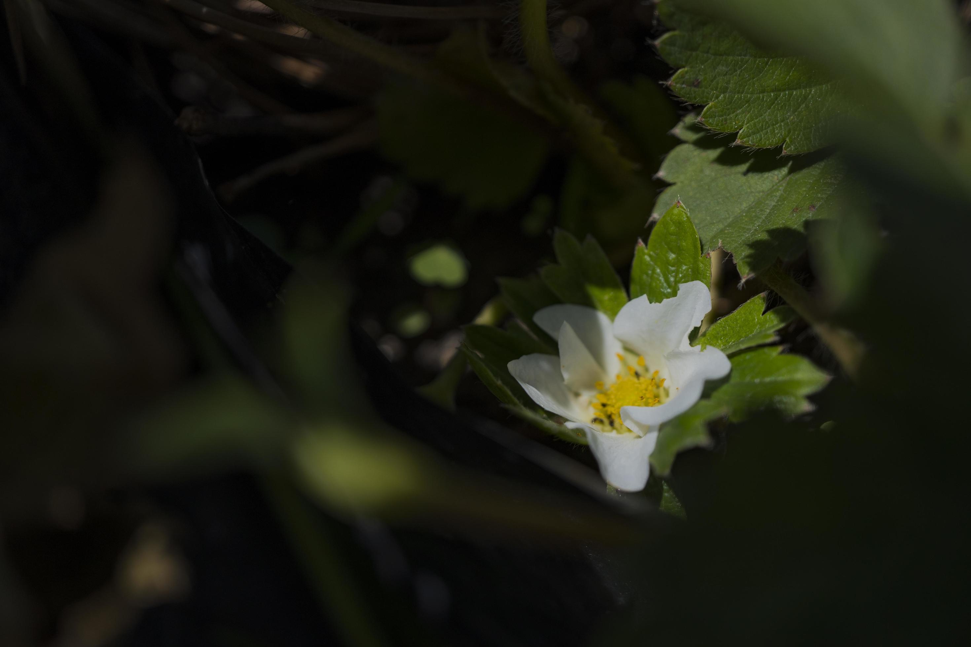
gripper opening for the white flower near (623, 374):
2.5 centimeters.
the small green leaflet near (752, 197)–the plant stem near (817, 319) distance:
2.1 centimeters.
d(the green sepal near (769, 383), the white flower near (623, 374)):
2.6 centimeters.
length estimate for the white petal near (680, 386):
1.5 centimeters.
